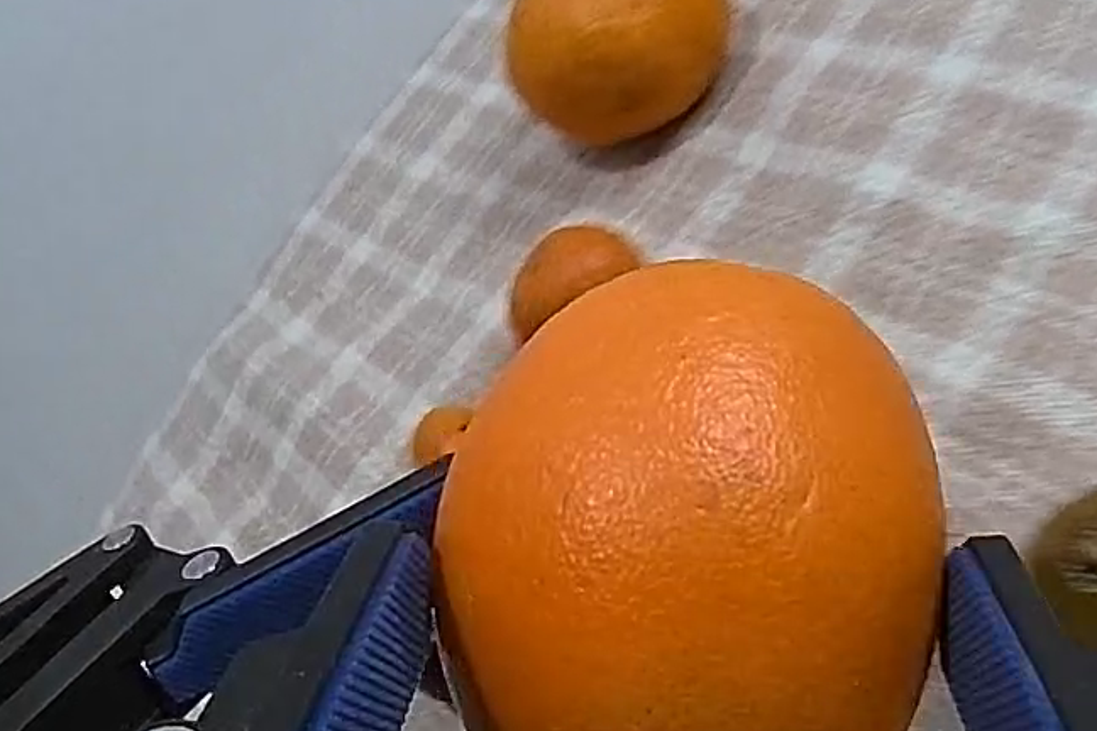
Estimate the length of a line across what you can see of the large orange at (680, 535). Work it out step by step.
Actual span ≈ 5.7 cm
Opposite edges: (443, 499), (942, 576)
Span in the image = sqrt((942 - 443)^2 + (576 - 499)^2) = 505 px
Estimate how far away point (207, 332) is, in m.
0.420
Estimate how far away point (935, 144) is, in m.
0.260
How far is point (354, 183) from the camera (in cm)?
41.8
